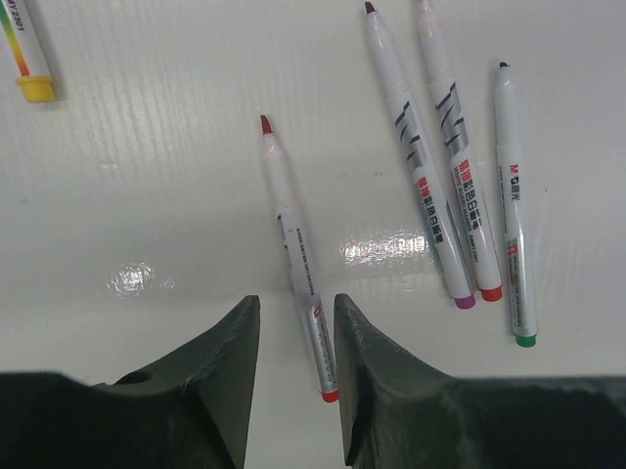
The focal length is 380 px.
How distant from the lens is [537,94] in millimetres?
151

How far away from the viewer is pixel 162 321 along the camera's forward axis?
17.1 cm

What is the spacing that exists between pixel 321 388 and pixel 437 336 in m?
0.06

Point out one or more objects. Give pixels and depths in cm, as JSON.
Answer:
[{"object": "red pen", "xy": [298, 264], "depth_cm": 16.3}]

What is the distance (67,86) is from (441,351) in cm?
19.6

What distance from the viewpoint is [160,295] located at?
0.547 feet

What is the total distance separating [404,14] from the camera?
137 millimetres

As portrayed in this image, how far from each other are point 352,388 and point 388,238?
0.09 metres

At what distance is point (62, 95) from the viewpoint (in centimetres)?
13.8

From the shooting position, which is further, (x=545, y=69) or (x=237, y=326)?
(x=545, y=69)

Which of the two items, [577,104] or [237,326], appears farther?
[577,104]

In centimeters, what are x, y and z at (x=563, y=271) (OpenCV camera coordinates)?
(11.7, 1.6, 17.9)

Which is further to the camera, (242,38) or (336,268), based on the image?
(336,268)

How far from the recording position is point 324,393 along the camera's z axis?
0.601 ft

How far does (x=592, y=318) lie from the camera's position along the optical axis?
0.619 feet

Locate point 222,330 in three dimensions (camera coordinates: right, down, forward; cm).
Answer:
(-2.6, 2.5, 10.4)

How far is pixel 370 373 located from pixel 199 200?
4.20 inches

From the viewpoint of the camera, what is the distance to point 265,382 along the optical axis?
18.6 centimetres
